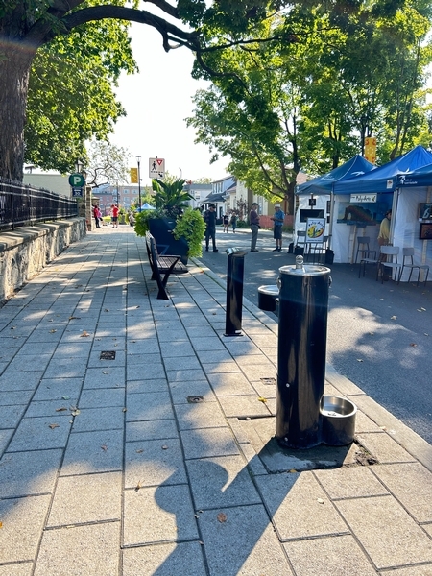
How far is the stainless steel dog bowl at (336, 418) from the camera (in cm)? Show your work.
Edges: (338, 396), (338, 446)
True size ≈ 34.7 cm
Apparent size = 446 - 396 = 50 px
Focal length ≈ 450 px
Distance from the camera = focal length × true size / apparent size = 450 × 34.7 / 50 = 312.3 cm
